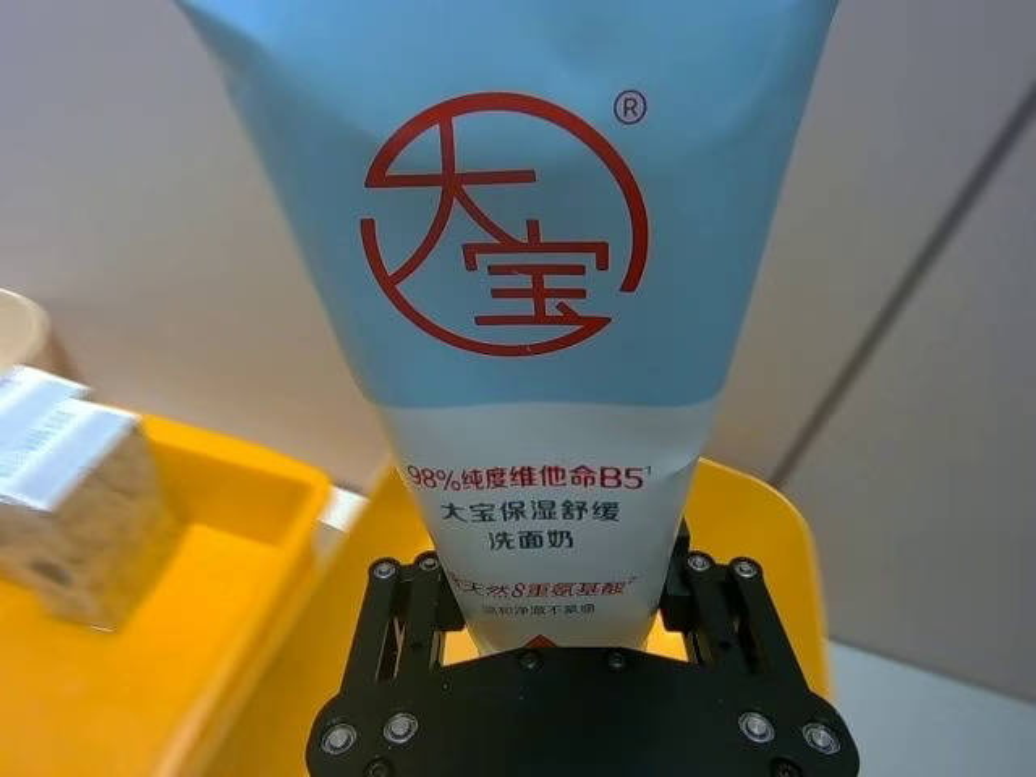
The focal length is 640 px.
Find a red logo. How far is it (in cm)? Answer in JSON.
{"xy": [552, 292], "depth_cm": 8.4}
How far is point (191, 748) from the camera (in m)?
0.23
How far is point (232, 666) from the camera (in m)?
0.26
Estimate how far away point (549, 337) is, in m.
0.09
